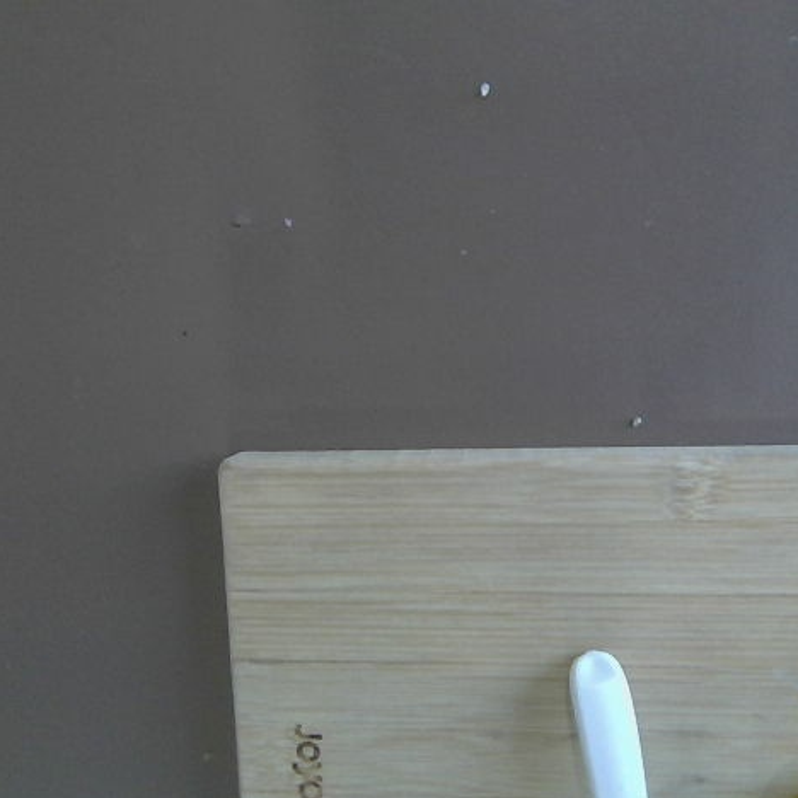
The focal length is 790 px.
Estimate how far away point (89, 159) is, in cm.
24.9
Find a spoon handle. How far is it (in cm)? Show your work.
Position in the image: (607, 734)
Endpoints: (578, 741), (637, 731)
Span in the image = √((637 - 578)² + (741 - 731)²) = 60 px
True span ≈ 1.8 cm
Distance = focal length · true span / span in the image = 790 · 1.8 / 60 = 23.7 cm
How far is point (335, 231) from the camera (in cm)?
24.6
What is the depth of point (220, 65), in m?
0.242
